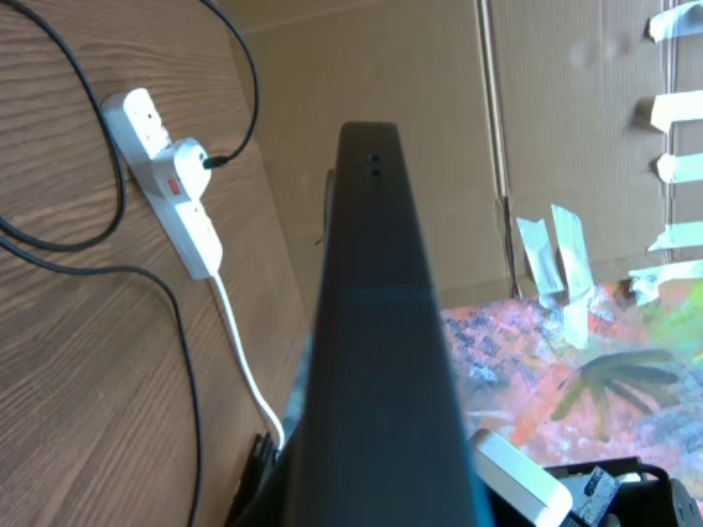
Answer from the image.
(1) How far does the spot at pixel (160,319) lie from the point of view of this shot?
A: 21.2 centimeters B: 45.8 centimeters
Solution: B
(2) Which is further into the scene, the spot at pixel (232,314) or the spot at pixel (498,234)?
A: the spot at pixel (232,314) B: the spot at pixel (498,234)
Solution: B
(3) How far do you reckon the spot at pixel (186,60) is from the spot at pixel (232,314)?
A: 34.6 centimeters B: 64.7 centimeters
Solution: A
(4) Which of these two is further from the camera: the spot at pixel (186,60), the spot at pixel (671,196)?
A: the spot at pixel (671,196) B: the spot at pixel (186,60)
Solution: A
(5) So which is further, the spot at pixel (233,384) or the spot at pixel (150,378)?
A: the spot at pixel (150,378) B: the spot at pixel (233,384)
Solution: B
